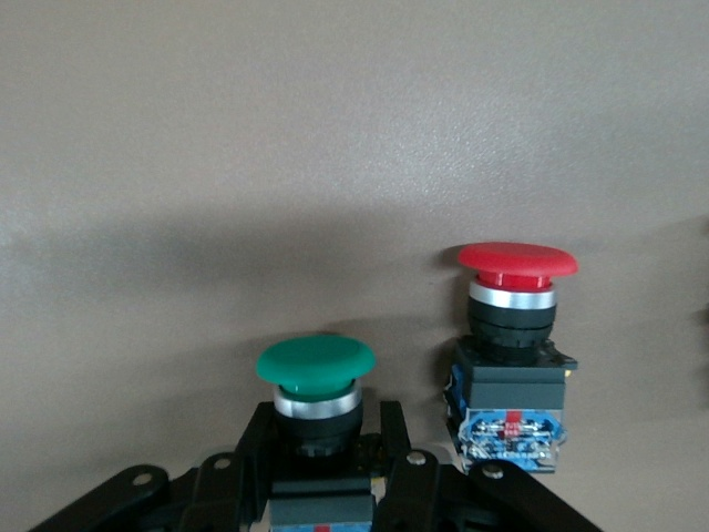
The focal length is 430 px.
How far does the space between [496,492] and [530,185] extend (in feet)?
0.35

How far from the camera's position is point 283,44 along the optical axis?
0.499ft

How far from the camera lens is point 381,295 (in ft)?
0.54

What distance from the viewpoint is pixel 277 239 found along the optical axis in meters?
0.16

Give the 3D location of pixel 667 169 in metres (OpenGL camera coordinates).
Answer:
(0.117, 0.037, -0.160)

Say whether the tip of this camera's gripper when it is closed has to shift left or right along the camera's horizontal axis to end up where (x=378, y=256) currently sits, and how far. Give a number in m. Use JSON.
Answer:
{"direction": "right", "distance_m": 0.019}

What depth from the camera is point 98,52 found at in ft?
0.50

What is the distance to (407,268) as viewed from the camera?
0.539 ft

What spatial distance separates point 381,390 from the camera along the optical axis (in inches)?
6.76

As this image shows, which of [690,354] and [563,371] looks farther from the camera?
[690,354]

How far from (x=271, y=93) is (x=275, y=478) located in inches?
5.14

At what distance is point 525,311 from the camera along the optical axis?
0.455 feet

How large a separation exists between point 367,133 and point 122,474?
13.0cm

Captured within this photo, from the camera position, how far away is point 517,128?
15.7cm

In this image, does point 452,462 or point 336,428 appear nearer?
point 336,428

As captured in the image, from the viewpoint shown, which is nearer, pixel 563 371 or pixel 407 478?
pixel 407 478

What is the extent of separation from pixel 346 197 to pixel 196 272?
6.4 cm

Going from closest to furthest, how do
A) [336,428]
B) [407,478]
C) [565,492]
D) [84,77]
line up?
[407,478] → [336,428] → [84,77] → [565,492]

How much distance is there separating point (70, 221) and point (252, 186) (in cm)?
7.0

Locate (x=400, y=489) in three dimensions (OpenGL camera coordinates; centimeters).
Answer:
(1.0, -5.2, -9.9)

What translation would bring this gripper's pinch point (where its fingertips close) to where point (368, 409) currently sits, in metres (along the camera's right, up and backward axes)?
(0.015, 0.003, -0.009)

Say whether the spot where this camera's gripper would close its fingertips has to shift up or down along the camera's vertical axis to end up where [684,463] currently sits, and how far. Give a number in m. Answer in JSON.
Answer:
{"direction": "down", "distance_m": 0.022}

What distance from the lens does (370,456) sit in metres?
0.14

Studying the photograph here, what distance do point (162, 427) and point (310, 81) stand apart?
14.7 cm

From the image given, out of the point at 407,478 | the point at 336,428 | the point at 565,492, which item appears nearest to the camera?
the point at 407,478

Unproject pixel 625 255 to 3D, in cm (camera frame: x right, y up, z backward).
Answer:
(10.4, 0.5, -16.5)

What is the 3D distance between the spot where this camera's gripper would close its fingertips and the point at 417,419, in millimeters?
37
